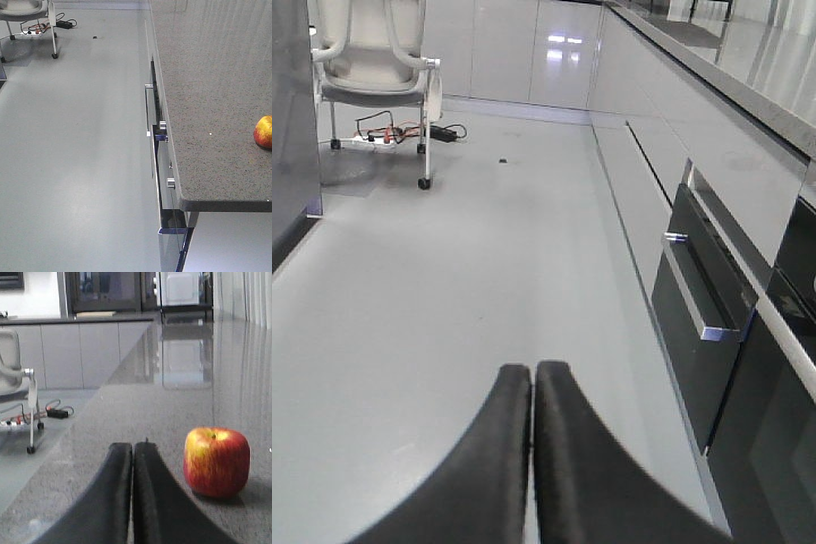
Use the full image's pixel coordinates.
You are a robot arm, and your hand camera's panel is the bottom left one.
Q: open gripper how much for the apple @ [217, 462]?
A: Probably around 7 cm.
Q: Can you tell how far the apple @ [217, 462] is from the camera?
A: It's roughly 39 cm from the lens.
